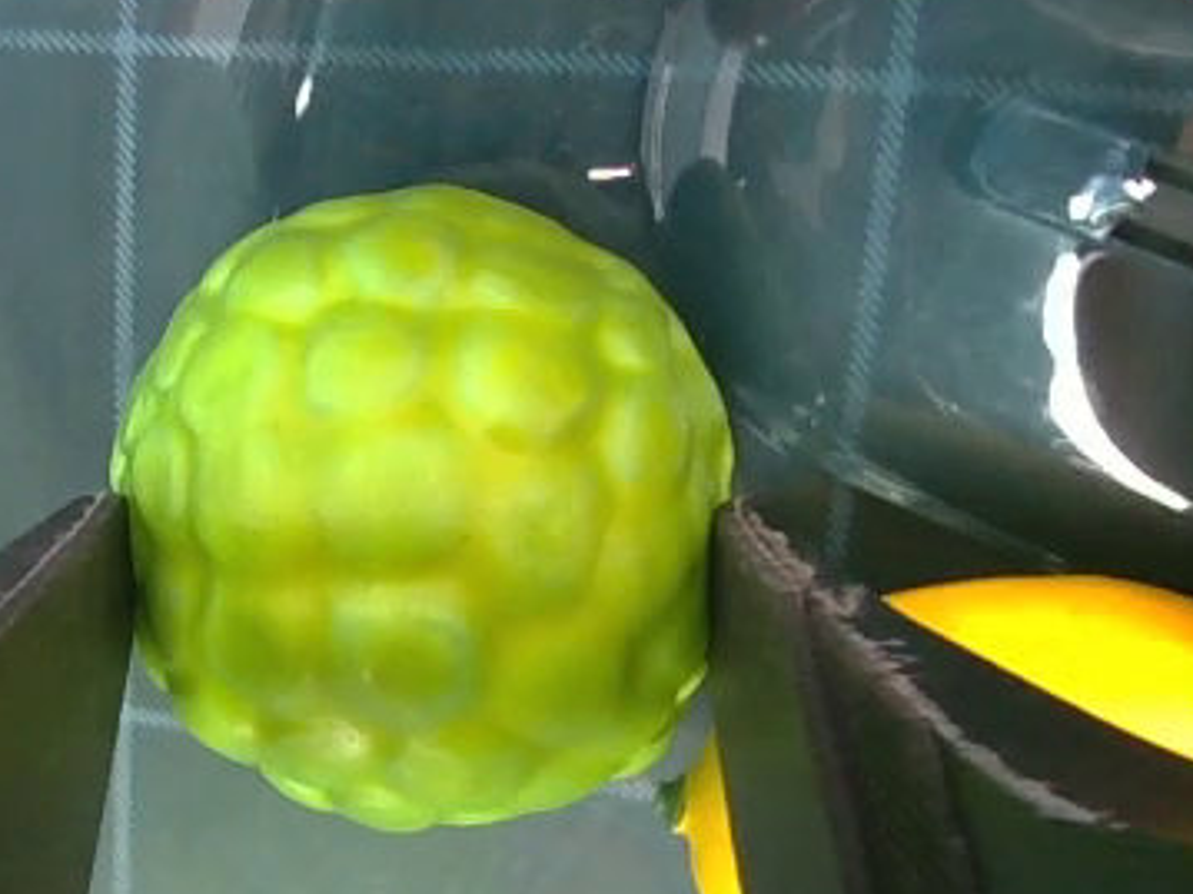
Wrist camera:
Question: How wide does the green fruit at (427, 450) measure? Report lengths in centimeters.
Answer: 6.4 centimeters

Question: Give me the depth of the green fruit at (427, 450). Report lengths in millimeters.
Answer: 125 millimeters

